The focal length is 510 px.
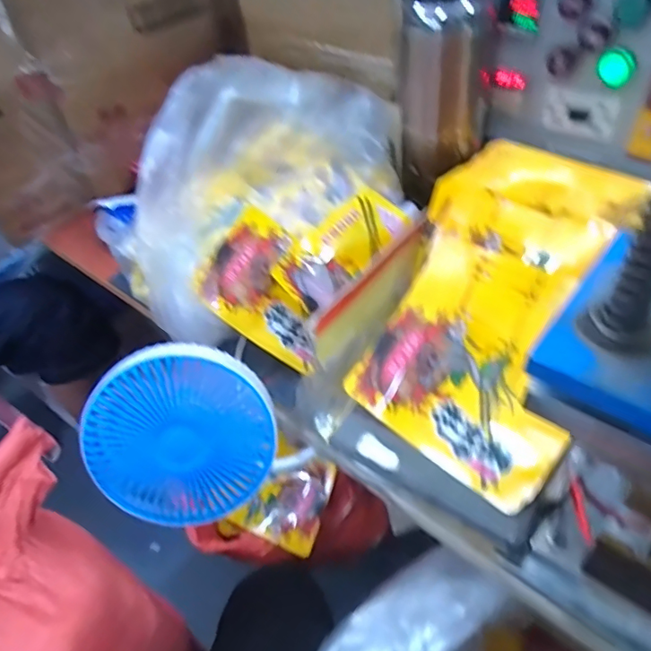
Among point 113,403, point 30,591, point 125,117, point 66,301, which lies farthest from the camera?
point 66,301

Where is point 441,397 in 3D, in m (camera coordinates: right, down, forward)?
(0.102, 0.063, 0.452)

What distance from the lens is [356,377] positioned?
47.2 centimetres

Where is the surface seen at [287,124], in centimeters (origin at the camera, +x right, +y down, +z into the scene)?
(-4.6, -24.5, 62.6)

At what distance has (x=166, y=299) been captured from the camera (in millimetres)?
512

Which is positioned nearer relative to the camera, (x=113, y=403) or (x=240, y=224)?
(x=113, y=403)

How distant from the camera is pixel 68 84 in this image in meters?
0.755

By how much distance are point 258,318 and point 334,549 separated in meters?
0.379

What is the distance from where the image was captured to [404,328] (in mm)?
468

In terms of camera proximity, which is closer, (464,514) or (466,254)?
(464,514)

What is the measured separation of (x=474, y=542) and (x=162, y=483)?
27.3cm

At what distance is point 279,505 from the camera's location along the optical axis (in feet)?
2.209

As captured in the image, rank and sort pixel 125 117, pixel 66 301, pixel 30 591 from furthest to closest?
pixel 66 301 → pixel 125 117 → pixel 30 591

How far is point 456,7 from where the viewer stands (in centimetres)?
49.4

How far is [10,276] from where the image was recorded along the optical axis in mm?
1022

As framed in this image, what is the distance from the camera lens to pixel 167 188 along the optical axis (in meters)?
0.509

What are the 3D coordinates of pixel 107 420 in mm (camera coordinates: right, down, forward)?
(-187, 81, 441)

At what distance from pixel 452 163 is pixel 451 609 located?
0.463 meters

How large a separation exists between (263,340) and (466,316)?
21.2 centimetres

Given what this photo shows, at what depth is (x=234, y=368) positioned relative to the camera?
1.483ft

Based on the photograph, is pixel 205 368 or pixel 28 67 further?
pixel 28 67

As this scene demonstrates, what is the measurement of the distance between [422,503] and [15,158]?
751 millimetres

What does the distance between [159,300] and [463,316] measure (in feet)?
0.959
